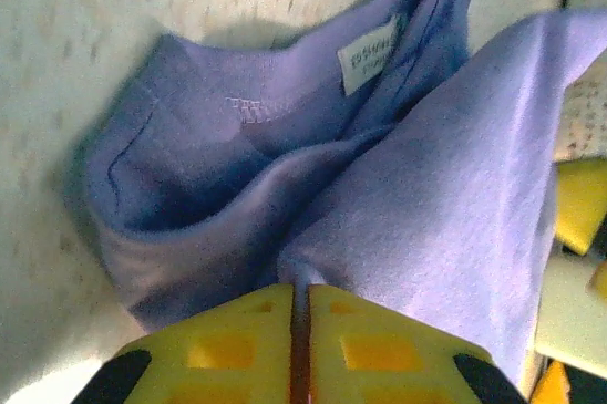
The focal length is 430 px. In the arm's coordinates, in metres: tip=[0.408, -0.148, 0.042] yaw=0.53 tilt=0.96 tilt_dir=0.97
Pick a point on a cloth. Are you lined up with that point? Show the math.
Cloth: at (242, 175)
Where the gripper would land if it went straight down: (244, 286)
Offset right in the image ≈ 0.005 m
Offset up in the image ≈ 0.026 m
Image right, in the arm's axes = (cos(yaw), sin(yaw)) = (cos(0.53), sin(0.53)) = (0.863, 0.506)
Image up, in the arm's axes = (-sin(yaw), cos(yaw)) = (-0.506, 0.863)
Move = offset right × image right + offset up × image up = 0.005 × (0.863, 0.506) + 0.026 × (-0.506, 0.863) = (-0.009, 0.025) m
Target = tip + move = (0.408, -0.148) + (-0.009, 0.025) = (0.399, -0.123) m
Length of the move = √((-0.009)² + 0.025²) = 0.027 m
Lined up (within 0.02 m)? 0.027 ≥ 0.02, so no
